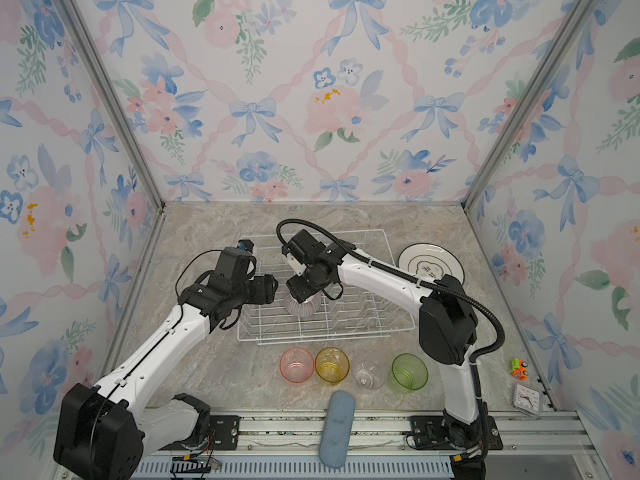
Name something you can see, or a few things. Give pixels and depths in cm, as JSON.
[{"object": "pink translucent cup", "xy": [297, 364], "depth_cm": 85.3}, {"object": "green translucent cup", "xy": [409, 372], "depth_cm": 83.7}, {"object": "clear glass cup", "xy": [370, 373], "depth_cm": 83.4}, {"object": "yellow translucent cup", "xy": [332, 363], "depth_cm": 84.9}, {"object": "aluminium front rail frame", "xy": [192, 437], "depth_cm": 64.8}, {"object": "orange green small toy", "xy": [518, 366], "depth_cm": 83.2}]
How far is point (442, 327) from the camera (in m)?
0.503
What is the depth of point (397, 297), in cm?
56.4
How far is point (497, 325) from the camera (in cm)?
46.8
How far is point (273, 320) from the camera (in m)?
0.936
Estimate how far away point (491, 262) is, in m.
1.124
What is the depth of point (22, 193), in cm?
62.3
